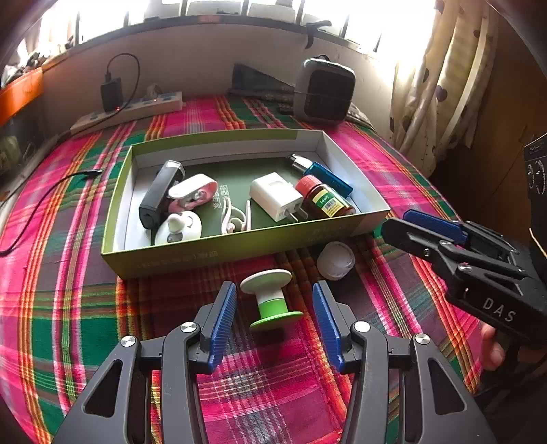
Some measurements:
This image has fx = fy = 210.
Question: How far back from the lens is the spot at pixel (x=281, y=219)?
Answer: 0.187 meters

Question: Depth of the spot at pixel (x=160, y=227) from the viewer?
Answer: 0.147 meters

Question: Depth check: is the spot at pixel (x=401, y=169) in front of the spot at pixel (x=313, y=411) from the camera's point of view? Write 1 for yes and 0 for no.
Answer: 0

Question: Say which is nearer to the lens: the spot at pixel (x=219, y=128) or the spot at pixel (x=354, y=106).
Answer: The spot at pixel (x=219, y=128)

